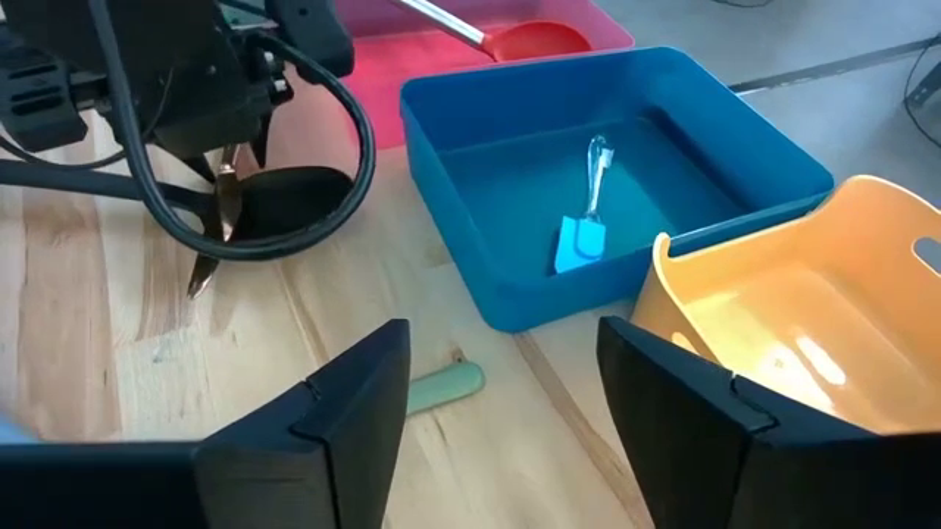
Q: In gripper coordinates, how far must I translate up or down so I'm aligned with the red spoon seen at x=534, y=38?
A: up by 9.4 cm
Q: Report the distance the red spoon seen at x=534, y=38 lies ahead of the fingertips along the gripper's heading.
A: 41.4 cm
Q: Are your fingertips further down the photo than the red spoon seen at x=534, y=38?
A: yes
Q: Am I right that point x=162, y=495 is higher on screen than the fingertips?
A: no
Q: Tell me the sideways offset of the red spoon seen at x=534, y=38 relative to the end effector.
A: right by 5.3 cm
